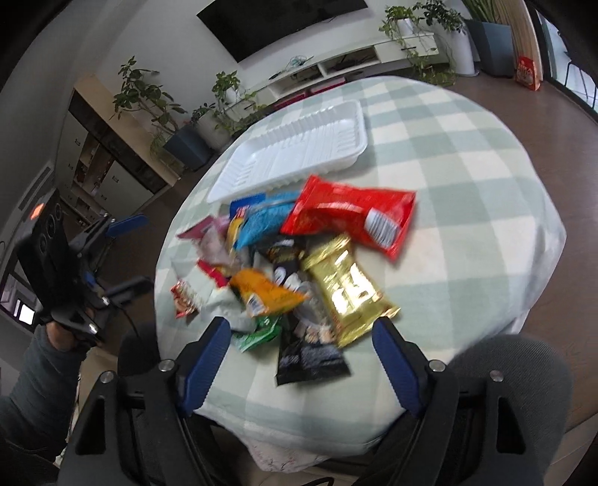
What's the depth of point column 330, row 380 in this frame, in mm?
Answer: About 152 mm
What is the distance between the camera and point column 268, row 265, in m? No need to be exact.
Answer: About 0.24 m
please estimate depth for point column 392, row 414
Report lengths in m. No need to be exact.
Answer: About 0.12 m
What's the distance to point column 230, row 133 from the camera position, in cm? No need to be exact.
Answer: About 202 cm
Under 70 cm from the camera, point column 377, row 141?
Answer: Yes
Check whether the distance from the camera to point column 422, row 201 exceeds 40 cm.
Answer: No
